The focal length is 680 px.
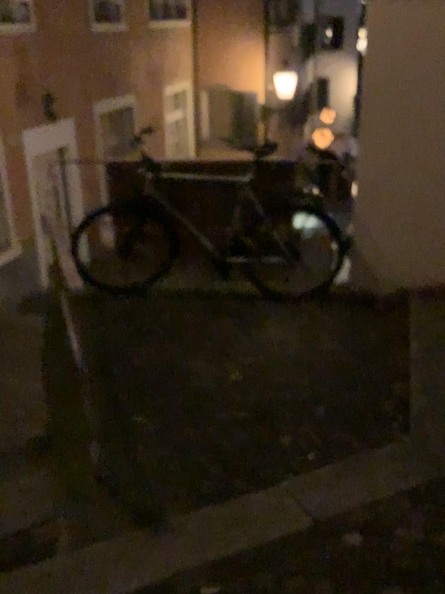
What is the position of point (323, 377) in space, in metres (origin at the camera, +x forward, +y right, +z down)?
(3.54, 0.53, 0.42)

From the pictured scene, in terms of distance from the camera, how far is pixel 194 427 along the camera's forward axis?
316 centimetres

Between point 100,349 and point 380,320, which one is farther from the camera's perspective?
point 380,320

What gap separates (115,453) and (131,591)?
0.99 m

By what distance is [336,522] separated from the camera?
2307 mm

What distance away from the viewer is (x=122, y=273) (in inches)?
188

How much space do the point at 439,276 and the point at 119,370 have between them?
2149mm

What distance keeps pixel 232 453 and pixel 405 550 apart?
980 millimetres

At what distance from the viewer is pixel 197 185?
4628mm

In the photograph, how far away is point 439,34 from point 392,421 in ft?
7.46

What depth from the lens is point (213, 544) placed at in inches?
88.4

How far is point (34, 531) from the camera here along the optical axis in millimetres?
2496

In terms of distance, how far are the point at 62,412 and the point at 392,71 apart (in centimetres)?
269

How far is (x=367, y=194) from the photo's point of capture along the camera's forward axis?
169 inches

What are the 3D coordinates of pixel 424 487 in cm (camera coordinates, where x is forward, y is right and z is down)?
(246, 75, 71)

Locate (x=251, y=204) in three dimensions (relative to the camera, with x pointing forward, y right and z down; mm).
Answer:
(4616, 196, -629)

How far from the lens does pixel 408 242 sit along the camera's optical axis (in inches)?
171

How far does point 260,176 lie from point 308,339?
125 centimetres

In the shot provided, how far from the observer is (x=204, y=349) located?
3918 millimetres
